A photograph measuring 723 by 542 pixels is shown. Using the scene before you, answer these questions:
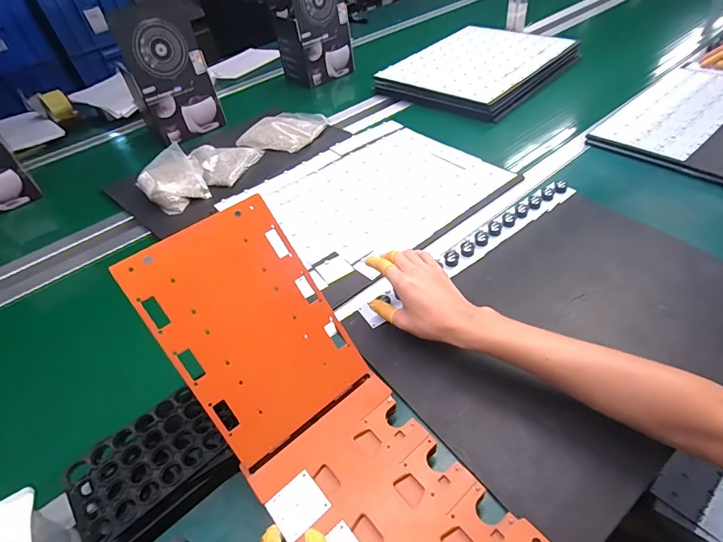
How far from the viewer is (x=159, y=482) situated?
406mm

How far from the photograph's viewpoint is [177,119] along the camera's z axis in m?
1.018

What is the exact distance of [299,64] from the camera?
1.178m

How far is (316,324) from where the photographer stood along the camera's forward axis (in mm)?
447

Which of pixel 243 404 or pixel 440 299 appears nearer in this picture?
pixel 243 404

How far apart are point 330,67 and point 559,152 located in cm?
72.6

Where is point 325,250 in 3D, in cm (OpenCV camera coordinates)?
(-5.9, -3.4, 67.7)

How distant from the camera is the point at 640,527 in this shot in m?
0.803

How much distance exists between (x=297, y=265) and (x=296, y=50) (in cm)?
94.8

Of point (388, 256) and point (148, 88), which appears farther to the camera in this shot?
point (148, 88)

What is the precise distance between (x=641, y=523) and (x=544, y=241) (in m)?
0.622

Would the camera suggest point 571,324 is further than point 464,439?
Yes

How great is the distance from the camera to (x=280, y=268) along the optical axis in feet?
1.446

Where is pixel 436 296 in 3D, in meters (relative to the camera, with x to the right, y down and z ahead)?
(0.089, 0.030, 0.483)

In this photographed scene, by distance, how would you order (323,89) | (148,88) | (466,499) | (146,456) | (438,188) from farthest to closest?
(323,89) > (148,88) > (438,188) > (146,456) > (466,499)

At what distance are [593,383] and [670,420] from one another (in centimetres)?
6.4

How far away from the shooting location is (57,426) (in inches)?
36.74

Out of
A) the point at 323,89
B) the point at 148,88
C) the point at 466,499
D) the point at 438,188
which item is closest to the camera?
the point at 466,499

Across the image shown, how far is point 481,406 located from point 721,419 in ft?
0.678

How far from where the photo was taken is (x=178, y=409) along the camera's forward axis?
1.500 ft

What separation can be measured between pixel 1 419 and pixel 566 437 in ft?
3.447

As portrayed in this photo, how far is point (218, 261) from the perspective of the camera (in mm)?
415

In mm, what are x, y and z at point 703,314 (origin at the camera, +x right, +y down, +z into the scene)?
(441, 55, 526)
